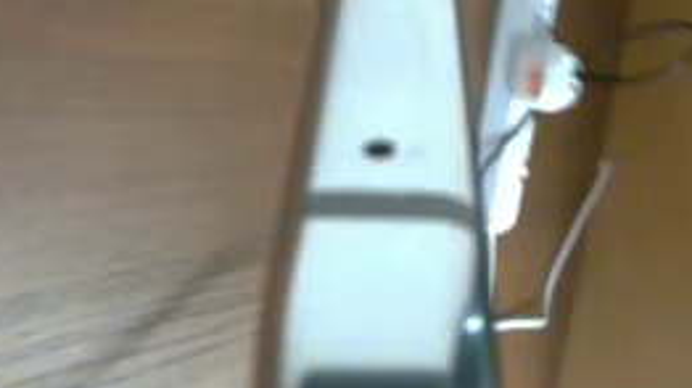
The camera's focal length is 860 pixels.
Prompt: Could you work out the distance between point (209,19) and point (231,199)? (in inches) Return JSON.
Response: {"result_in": 3.4}

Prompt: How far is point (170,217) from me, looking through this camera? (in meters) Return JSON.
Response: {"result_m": 0.375}

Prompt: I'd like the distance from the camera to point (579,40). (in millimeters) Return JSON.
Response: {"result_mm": 831}

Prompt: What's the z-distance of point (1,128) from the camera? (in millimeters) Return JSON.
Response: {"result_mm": 292}

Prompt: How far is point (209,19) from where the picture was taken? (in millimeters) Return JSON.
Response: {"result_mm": 367}

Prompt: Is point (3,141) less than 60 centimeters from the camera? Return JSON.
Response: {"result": true}

